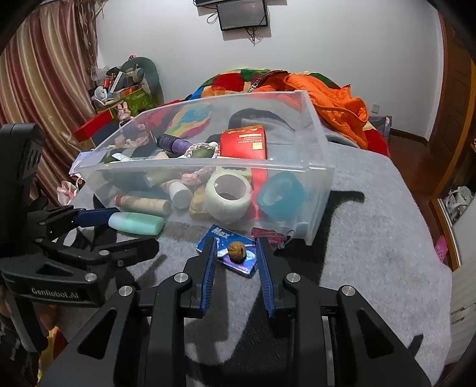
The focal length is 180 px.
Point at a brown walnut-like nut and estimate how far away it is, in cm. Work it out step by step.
Pixel: (236, 251)
Edge pixels: (227, 252), (246, 252)
Size in the image = 246 - 227 = 19 px
Real size ≈ 1.3 cm
Distance from the camera = focal length · real size / size in the image = 180 · 1.3 / 19 = 12.3 cm
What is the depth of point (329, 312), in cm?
6.1
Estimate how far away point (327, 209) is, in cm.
15.3
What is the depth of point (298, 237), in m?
0.136
